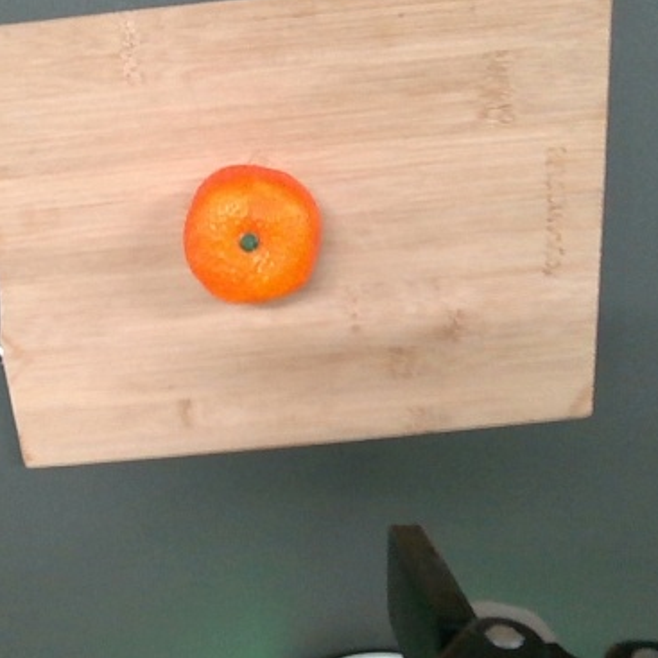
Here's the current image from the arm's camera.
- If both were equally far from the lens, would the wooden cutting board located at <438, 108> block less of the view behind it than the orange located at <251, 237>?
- No
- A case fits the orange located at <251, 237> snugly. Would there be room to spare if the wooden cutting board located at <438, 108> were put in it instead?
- No
